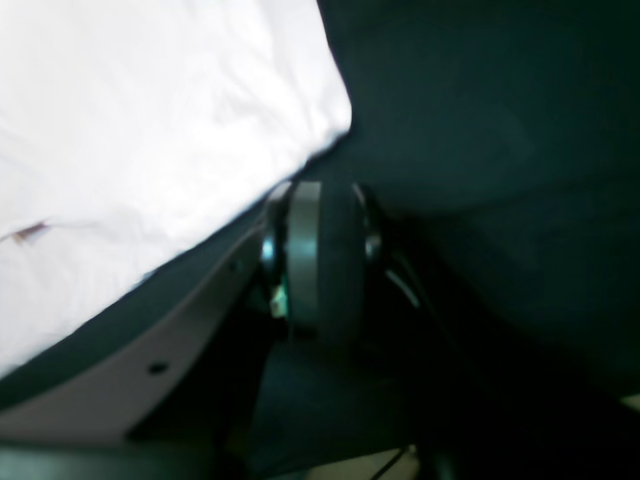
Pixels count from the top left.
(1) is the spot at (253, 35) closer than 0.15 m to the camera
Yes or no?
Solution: No
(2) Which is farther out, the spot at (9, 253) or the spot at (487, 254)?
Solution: The spot at (9, 253)
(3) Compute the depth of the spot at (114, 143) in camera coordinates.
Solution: 0.244 m
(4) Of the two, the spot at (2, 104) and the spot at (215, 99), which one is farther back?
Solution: The spot at (2, 104)
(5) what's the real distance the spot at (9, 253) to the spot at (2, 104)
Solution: 0.120 m
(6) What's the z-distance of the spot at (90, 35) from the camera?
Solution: 0.232 m
